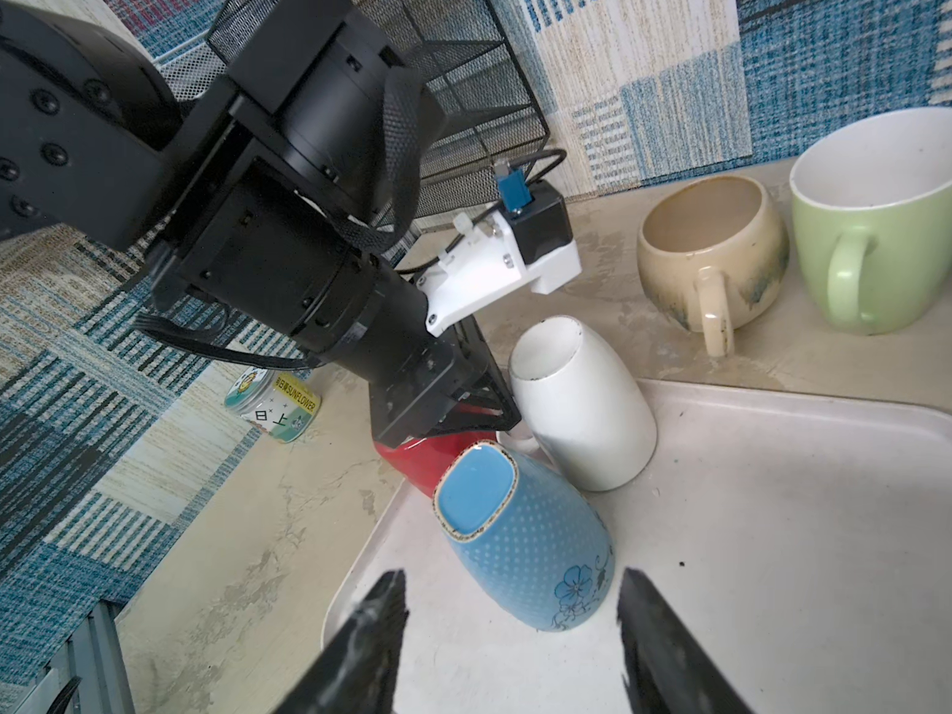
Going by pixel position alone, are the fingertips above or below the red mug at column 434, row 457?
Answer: below
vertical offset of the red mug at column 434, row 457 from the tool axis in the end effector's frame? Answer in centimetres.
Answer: 11.1 cm down
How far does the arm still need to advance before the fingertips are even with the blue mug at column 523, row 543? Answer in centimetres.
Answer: about 9.3 cm
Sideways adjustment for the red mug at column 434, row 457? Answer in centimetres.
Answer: 6.1 cm to the left
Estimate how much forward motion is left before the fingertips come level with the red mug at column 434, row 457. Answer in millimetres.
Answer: about 190 mm
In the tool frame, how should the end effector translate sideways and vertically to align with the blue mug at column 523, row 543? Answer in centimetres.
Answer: 0.5 cm to the right, then 8.7 cm down
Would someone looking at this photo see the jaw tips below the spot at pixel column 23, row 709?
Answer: no
